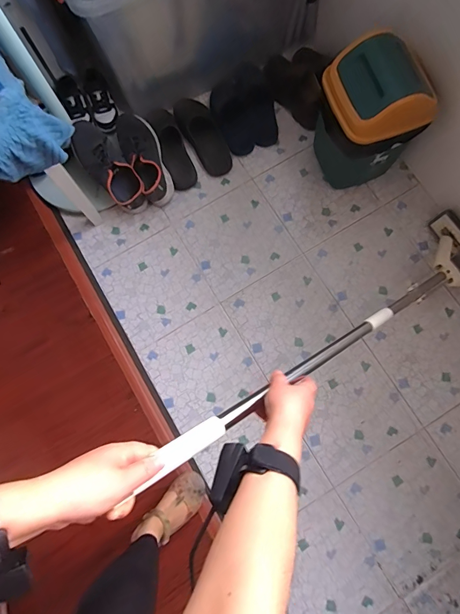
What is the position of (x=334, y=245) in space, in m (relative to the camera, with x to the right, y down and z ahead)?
(0.336, -0.198, 1.186)

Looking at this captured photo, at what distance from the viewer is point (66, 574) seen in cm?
96.4

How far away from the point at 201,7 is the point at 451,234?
3.204ft

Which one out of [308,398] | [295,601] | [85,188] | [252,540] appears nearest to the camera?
[252,540]

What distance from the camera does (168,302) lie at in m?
1.153

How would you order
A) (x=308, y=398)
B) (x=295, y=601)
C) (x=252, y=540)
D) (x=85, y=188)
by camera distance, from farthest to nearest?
(x=85, y=188), (x=295, y=601), (x=308, y=398), (x=252, y=540)

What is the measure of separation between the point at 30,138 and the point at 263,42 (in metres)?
0.876

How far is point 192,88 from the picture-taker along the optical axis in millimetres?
1299

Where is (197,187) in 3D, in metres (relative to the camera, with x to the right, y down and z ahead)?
(-0.109, -0.400, 1.233)

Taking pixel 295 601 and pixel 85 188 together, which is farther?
pixel 85 188

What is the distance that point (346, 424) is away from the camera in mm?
1053

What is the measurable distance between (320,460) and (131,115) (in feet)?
4.002

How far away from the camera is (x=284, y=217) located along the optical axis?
1207mm

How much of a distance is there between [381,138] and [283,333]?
587 millimetres

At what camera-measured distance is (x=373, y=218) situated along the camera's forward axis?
3.954 feet

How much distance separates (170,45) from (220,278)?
2.304ft

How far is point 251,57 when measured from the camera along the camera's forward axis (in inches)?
49.81

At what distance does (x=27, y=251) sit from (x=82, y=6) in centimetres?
71.5

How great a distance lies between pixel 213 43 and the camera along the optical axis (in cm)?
115.1

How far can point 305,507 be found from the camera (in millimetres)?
1008

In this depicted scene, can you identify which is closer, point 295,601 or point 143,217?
point 295,601

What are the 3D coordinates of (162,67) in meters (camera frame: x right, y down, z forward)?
(-0.214, -0.753, 1.160)
